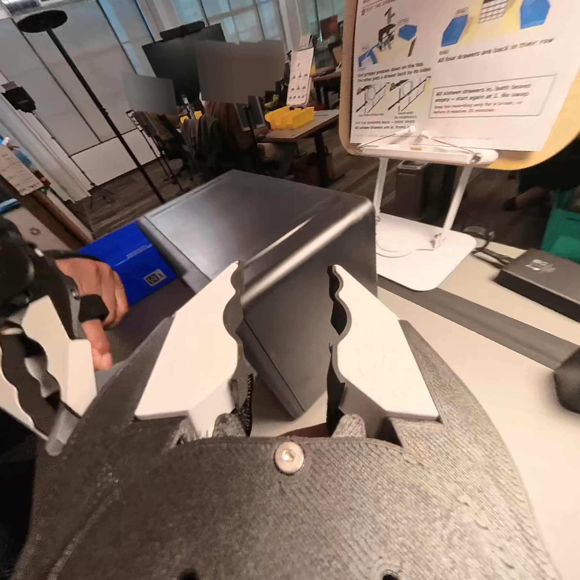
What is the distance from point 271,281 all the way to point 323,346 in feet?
0.38

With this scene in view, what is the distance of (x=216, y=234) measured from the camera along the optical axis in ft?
0.76

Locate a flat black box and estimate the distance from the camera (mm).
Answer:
(539,282), 317 mm

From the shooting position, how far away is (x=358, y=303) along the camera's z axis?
0.10m

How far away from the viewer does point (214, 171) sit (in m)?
2.52

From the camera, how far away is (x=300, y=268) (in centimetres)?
18.3

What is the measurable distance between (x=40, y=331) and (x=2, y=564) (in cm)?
33.3

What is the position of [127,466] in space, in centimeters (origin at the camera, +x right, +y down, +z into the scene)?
(-3.4, 3.8, 5.2)

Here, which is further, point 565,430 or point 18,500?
point 18,500

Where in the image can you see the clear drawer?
(59, 430)

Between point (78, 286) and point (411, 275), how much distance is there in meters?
0.44

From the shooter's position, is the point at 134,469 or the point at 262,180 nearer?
the point at 134,469

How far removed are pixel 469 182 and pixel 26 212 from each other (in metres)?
4.72

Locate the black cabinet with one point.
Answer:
(251, 219)

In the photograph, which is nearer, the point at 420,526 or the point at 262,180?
the point at 420,526

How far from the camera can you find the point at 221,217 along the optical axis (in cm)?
25.5

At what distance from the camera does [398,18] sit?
0.33 m

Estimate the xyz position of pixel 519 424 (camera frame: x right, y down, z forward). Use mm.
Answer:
(231, 136, 245)

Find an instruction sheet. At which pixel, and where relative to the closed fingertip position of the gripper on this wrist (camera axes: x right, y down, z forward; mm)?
[439,78], offset (197, -261, 165)

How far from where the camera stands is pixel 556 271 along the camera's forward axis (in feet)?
1.05

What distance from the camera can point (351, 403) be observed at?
70 millimetres
